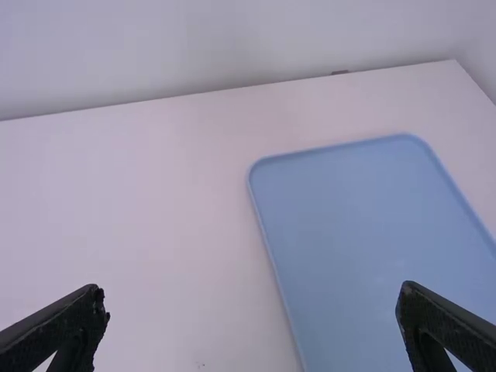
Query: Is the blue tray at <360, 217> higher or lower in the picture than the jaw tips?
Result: higher
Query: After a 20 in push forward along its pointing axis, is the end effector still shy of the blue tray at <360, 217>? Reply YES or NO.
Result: NO
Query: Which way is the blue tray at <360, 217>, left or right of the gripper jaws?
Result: right
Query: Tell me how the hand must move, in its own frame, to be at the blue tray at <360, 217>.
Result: right: 5.4 in, then down: 4.8 in, then forward: 10.0 in
